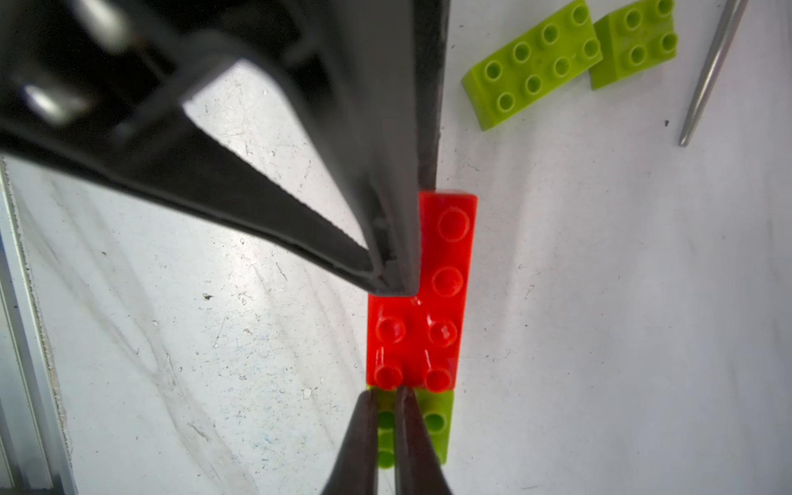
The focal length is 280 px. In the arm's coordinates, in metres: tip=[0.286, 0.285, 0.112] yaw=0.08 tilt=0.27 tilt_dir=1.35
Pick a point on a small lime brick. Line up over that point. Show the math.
Small lime brick: pixel (557, 50)
Spot straight below the gripper: (387, 405)
Offset right in the image ≈ 0.095 m
Offset up in the image ≈ 0.135 m
Image right, in the arm's axes = (cos(yaw), sin(yaw)) = (cos(0.08), sin(0.08)) = (0.997, 0.080)
Image up, in the arm's axes = (-sin(yaw), cos(yaw)) = (-0.080, 0.997)
Move = offset right × image right + offset up × image up = 0.095 × (0.997, 0.080) + 0.135 × (-0.080, 0.997) = (0.084, 0.142) m
New position = tip + move = (0.286, 0.285) + (0.084, 0.142) = (0.370, 0.427) m
Distance to move = √(0.084² + 0.142²) = 0.165 m
Already lined up (within 0.02 m)? 0.165 ≥ 0.02, so no
